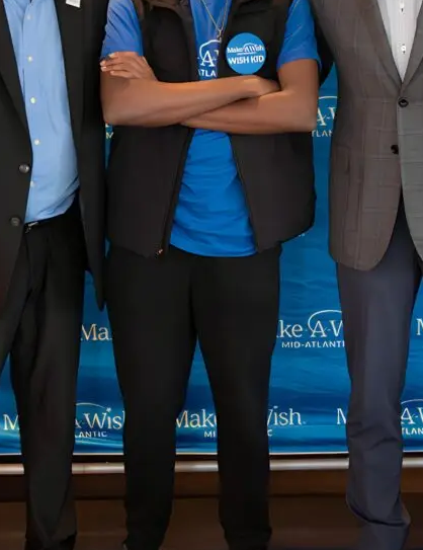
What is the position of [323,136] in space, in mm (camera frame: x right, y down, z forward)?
(354, -438, 3110)

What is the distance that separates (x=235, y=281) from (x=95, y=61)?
2.06 feet

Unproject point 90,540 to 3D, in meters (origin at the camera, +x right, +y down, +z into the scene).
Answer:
(-0.36, 0.79, 3.01)

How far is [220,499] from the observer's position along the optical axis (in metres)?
2.58

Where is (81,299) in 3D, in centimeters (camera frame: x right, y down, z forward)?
(-33, 6, 252)

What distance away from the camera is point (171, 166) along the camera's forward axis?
2.29 metres

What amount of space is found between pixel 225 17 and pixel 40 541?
56.1 inches

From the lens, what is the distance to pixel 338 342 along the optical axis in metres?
3.27

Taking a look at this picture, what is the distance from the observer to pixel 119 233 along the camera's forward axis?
93.1 inches

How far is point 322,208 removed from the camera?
3.14m

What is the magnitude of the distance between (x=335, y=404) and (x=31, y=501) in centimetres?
114

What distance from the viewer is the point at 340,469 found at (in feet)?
11.0

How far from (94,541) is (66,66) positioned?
57.5 inches

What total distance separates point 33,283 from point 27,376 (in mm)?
268

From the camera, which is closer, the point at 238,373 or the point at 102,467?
the point at 238,373

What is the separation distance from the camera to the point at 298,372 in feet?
10.8

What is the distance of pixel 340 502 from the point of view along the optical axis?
3.23 metres

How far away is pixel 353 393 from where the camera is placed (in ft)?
8.29

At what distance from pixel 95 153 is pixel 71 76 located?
0.20 meters

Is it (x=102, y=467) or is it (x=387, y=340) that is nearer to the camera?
(x=387, y=340)
